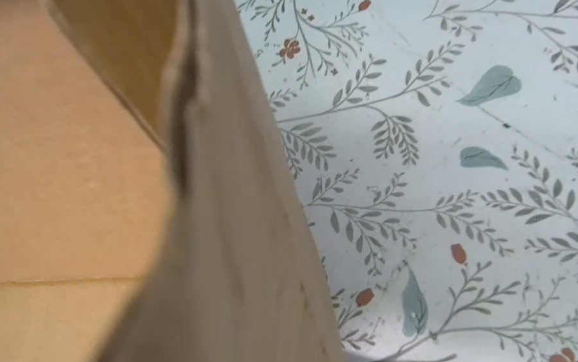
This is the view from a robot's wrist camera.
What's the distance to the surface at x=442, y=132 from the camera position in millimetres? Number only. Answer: 236
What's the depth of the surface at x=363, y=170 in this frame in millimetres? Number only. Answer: 239
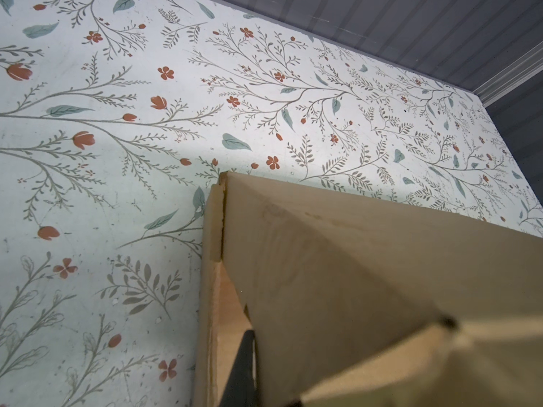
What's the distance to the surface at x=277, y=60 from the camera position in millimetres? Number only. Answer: 339
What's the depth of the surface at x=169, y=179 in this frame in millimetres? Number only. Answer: 209
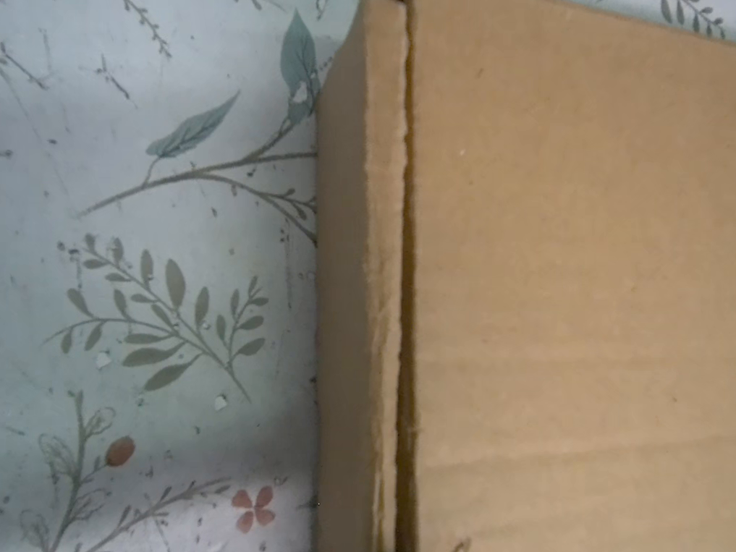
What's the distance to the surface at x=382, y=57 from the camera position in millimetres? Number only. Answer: 100
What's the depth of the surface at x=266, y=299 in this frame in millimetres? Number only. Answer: 138
